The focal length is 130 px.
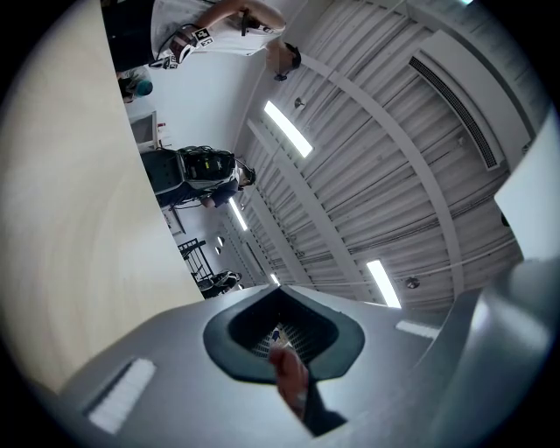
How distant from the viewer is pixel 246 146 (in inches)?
140.00

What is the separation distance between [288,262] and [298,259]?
335 millimetres

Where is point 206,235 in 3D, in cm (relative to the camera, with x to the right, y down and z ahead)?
(-297.5, 60.4, 502.3)

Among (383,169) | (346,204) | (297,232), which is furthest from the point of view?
(297,232)

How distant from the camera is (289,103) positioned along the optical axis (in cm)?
210.2

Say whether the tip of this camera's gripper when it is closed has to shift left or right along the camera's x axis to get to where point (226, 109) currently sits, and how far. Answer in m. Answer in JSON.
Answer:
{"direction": "left", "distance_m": 1.124}

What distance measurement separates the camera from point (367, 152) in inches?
61.88

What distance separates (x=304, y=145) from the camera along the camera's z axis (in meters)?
1.623

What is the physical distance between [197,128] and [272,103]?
175.6 centimetres

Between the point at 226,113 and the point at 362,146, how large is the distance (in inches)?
109.98

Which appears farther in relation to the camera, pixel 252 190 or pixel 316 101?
pixel 252 190

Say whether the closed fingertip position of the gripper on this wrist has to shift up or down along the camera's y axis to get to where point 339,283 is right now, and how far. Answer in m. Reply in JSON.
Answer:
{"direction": "down", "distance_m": 1.433}

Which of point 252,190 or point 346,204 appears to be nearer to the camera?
point 346,204

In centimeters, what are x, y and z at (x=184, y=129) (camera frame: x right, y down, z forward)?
(-196.7, -191.6, 207.4)

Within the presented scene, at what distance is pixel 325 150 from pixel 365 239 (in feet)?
5.581

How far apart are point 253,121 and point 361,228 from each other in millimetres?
3341

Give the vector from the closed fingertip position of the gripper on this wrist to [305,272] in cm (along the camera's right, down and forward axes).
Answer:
(78.7, 143.1, 350.0)

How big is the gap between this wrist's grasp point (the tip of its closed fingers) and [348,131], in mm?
2334

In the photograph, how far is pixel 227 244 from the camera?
5.215 meters

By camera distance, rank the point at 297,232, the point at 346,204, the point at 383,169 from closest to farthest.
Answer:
the point at 383,169 < the point at 346,204 < the point at 297,232

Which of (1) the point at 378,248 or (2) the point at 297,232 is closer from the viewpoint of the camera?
(1) the point at 378,248

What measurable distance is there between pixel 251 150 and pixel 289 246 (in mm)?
2971

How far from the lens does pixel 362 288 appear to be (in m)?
2.238

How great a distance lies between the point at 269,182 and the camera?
11.306 ft

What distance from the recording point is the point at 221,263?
482.8 cm

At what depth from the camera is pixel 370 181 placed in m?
1.696

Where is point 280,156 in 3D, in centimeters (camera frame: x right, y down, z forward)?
(4.7, -137.7, 261.4)
